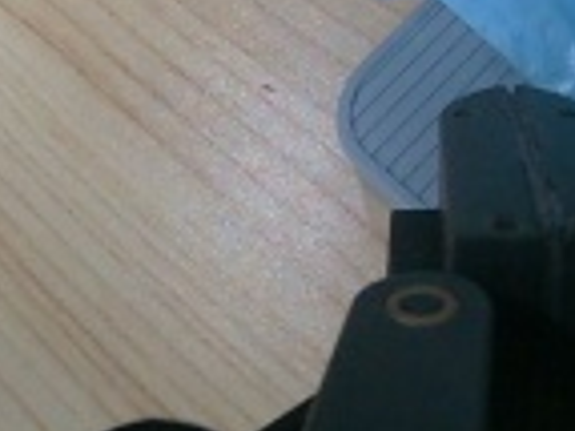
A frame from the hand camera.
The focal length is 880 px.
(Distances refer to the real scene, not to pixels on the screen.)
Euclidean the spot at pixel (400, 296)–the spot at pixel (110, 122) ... 0.090 m
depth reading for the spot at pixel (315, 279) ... 0.127 m
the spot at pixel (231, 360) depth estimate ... 0.124 m
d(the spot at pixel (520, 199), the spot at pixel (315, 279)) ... 0.053 m
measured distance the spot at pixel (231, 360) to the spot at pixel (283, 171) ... 0.030 m
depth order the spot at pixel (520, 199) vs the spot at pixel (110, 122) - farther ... the spot at pixel (110, 122)
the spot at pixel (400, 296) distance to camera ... 0.072 m
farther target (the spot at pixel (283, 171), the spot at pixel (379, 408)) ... the spot at pixel (283, 171)
